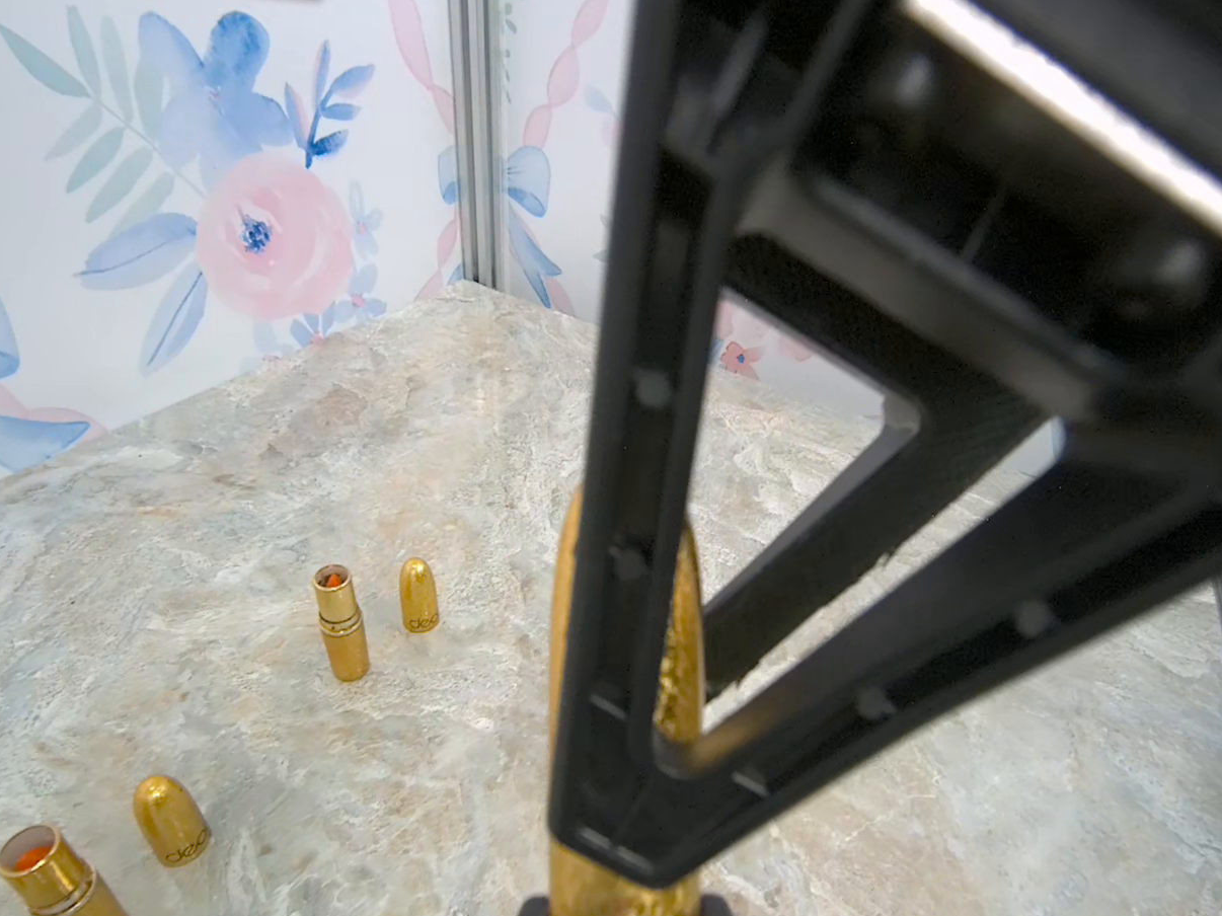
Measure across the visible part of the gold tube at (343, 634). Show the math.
Real size: about 6.0 cm
Opposite edges: (327, 565), (354, 680)
Size in pixels = sqrt((354 - 327)^2 + (680 - 565)^2) = 118 px
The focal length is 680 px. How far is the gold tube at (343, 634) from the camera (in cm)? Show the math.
Depth = focal length * real size / size in pixels = 680 * 6.0 / 118 = 34.6 cm
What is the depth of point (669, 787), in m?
0.07
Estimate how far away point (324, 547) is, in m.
0.41
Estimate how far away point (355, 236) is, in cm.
62.0
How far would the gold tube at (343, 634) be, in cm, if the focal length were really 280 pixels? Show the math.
Depth = focal length * real size / size in pixels = 280 * 6.0 / 118 = 14.2 cm
